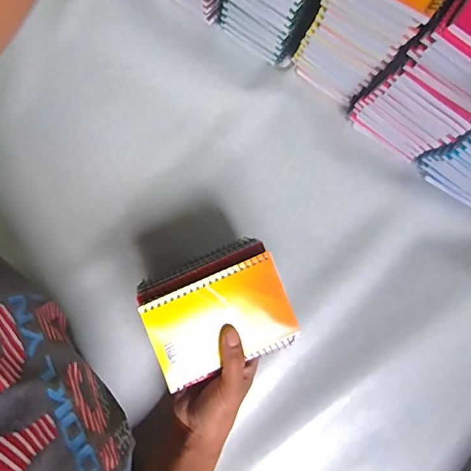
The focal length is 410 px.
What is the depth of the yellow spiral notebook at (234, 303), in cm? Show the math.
Opposite edges: (153, 351), (287, 295)
True size ~ 13.3 cm
Size in pixels = sqrt((287 - 153)**2 + (351 - 295)**2) = 145 px
Distance from the camera = focal length * true size / size in pixels = 410 * 13.3 / 145 = 37.6 cm
